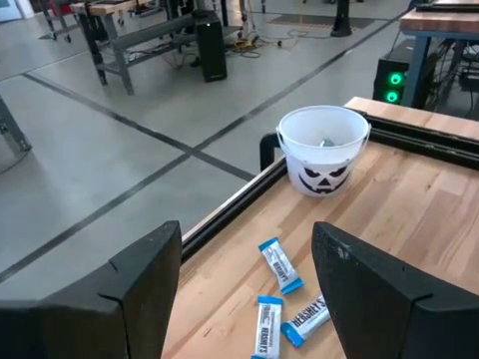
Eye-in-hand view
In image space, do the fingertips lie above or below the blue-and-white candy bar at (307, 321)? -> above
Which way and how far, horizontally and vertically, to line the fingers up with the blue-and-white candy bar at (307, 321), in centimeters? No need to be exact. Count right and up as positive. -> [10, -24]
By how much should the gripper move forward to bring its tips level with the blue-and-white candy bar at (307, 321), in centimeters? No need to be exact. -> 22
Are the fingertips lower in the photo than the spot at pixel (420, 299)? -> no
